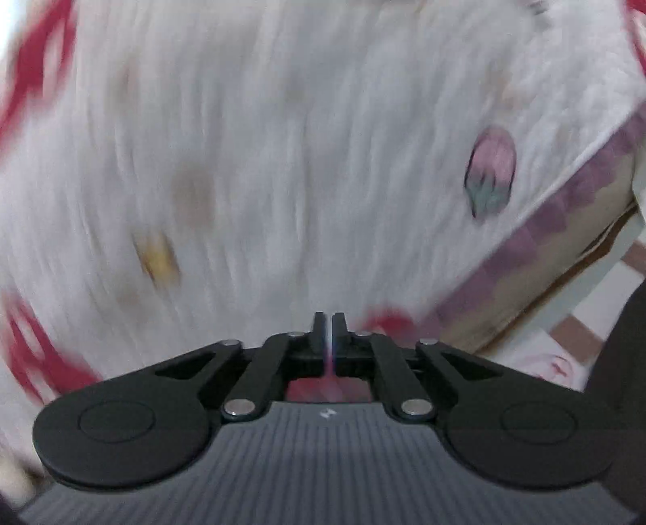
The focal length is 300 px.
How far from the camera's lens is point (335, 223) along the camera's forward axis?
255mm

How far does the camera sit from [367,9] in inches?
7.40

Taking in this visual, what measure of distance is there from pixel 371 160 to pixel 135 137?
0.199m

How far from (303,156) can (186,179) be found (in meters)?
0.096

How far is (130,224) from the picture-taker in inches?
8.68

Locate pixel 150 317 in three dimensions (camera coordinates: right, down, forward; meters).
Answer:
(-0.175, 0.065, 0.257)

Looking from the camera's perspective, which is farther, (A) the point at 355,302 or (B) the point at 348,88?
(A) the point at 355,302

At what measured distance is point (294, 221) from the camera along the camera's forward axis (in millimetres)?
248

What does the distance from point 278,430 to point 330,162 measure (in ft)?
0.695

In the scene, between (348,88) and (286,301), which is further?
(286,301)

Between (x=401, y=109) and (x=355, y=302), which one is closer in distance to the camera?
(x=401, y=109)

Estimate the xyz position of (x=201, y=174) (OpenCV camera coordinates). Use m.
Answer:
(-0.100, -0.061, 0.220)

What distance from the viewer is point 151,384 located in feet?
0.208

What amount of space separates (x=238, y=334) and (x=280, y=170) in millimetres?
161

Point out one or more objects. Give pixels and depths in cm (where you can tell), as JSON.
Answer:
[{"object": "dark garment", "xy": [621, 364]}, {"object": "white quilt", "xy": [282, 141], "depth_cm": 22.2}, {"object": "checked sheet", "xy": [605, 299]}]

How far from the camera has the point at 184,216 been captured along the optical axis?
0.751ft

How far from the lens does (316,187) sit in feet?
0.791

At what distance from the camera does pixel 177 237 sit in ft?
0.768
